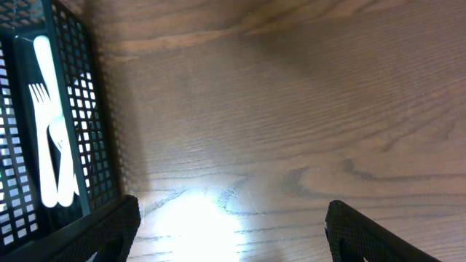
In its own frame, the gripper should go toward the black basket at x=33, y=18 by 24.4 cm left and 7.6 cm up.
Looking down the gripper's axis, the fingertips are behind the white fork at x=41, y=99 by 21.3 cm.
Horizontally, the white fork at x=41, y=99 is offset from the gripper to the left.
In this image, the depth of the black basket at x=33, y=18 is roughly 28.8 cm.
